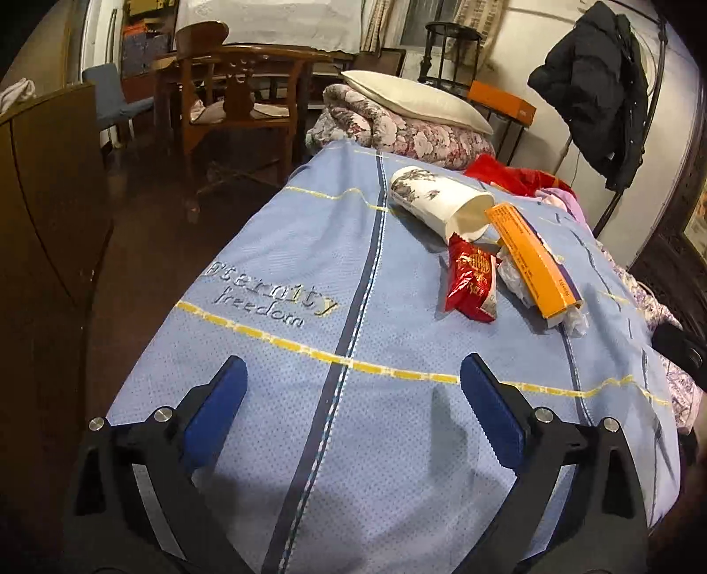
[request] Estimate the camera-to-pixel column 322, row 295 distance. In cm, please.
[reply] approx. 15.7 cm
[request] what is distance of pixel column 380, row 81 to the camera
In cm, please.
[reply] approx. 84.6 cm
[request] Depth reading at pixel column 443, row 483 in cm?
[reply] approx. 9.0 cm
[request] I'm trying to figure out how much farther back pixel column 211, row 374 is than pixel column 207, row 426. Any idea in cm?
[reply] approx. 3.7 cm
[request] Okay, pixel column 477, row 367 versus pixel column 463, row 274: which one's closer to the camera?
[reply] pixel column 477, row 367
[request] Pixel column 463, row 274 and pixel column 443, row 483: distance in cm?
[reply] approx. 12.0 cm
